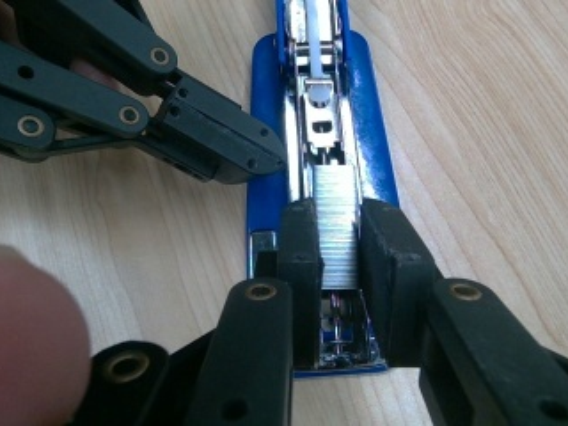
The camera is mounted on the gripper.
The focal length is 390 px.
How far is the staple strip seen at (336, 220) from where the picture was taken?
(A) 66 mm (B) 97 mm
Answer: B
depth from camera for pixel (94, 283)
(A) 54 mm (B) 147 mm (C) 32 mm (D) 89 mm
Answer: B
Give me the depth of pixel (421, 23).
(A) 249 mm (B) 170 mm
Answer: B
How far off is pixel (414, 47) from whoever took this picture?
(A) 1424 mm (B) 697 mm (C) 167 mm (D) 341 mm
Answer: C
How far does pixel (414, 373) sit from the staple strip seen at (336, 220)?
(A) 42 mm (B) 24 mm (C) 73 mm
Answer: C
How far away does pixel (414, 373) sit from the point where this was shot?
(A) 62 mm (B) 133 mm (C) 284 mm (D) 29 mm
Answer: B
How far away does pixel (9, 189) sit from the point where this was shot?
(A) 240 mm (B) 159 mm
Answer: B
